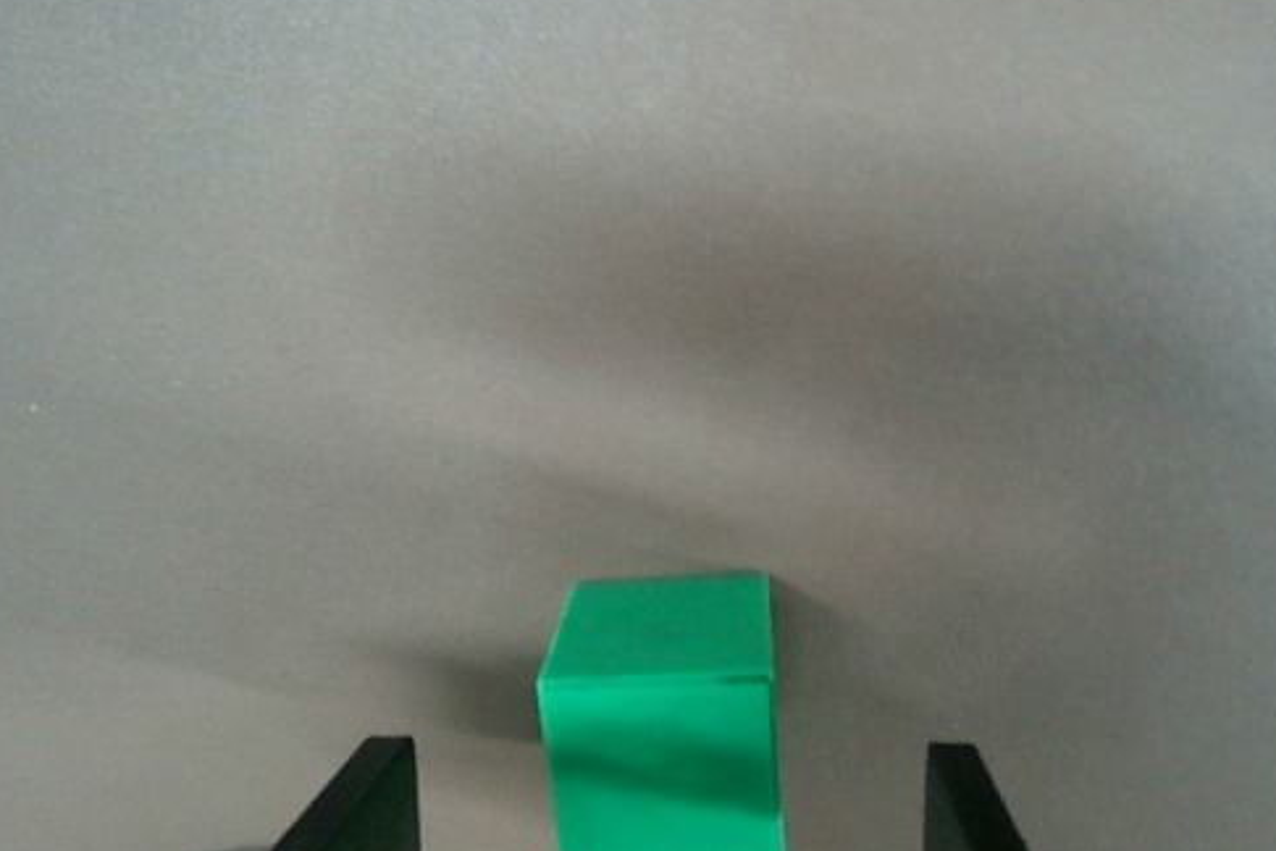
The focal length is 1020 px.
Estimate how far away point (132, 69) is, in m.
0.152
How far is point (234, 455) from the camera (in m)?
0.168
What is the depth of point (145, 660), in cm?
17.9
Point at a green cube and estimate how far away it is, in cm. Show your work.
Pixel: (655, 686)
Edges: (543, 735), (774, 722)
Size in the image = √((774 − 543)² + (735 − 722)²) = 231 px
Physical size ≈ 3.2 cm
Distance from the camera = focal length × physical size / size in the image = 1020 × 3.2 / 231 = 14.1 cm
